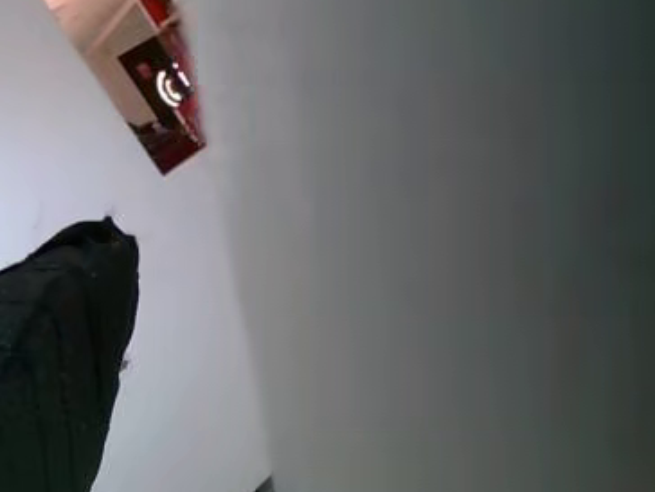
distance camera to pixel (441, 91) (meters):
0.039
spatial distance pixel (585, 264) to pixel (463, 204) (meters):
0.008
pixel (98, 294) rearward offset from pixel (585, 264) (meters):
0.042
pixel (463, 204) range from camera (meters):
0.042
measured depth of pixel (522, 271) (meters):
0.043
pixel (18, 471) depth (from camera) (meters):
0.068
